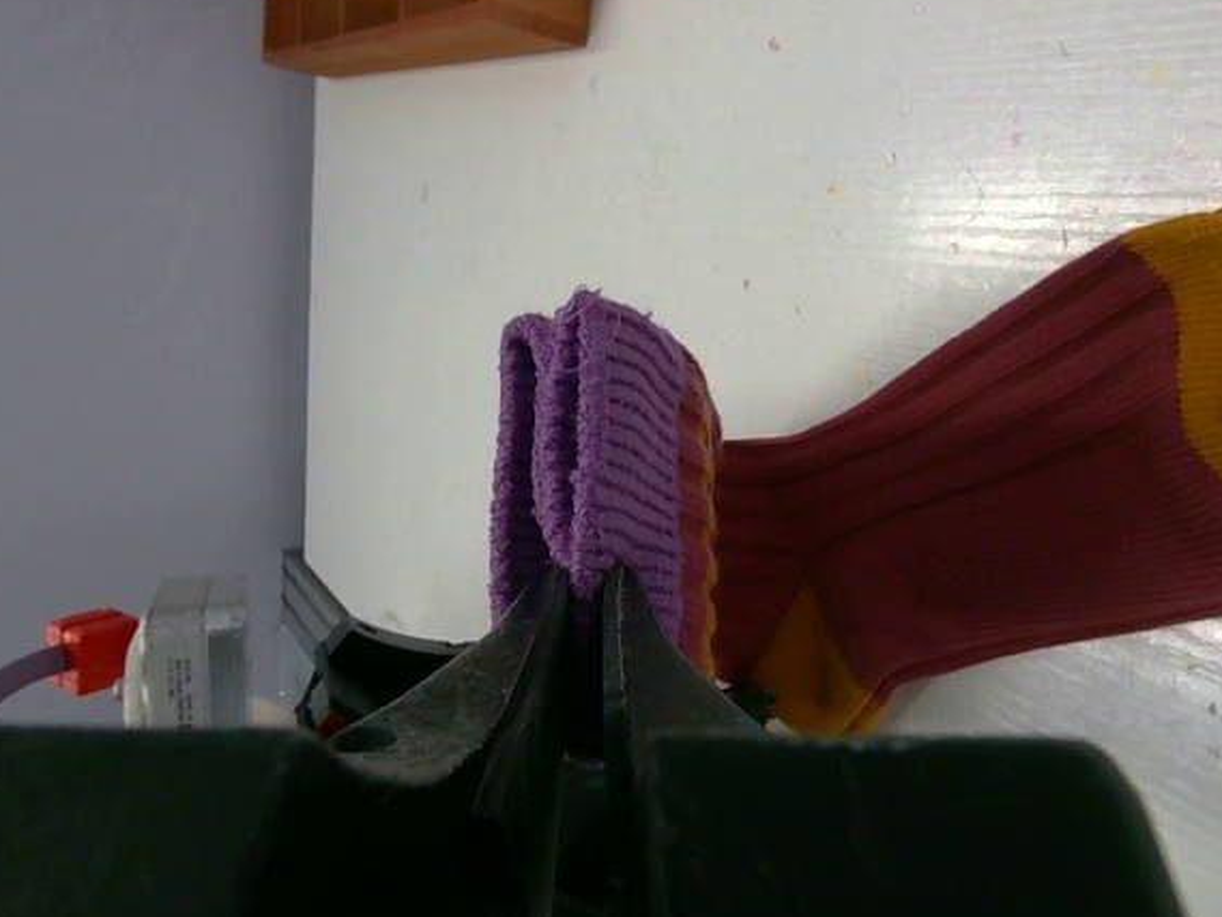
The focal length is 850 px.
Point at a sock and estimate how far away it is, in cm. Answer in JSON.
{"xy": [1072, 473], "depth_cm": 20.1}
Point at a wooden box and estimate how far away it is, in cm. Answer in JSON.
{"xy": [333, 20], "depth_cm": 48.3}
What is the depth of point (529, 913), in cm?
9.1
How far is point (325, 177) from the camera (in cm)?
63.9
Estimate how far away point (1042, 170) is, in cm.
20.3
